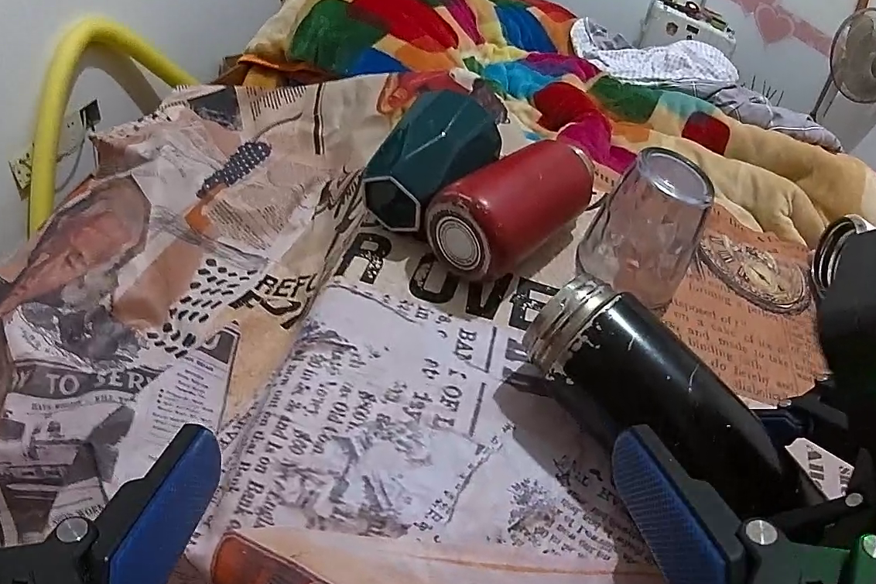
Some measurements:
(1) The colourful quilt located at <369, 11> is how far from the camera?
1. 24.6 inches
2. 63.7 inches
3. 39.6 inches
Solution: 1
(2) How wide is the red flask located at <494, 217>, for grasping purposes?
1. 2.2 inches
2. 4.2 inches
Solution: 1
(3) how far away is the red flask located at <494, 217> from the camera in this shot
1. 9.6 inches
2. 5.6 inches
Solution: 1
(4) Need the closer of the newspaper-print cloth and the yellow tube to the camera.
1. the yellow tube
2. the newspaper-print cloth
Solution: 2
